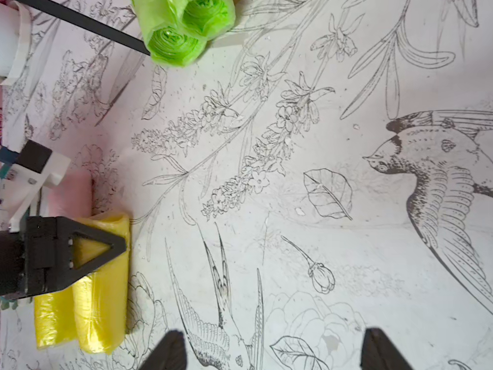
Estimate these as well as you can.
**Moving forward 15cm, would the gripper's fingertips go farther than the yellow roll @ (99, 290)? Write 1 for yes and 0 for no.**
0

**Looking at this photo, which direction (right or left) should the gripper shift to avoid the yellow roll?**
right

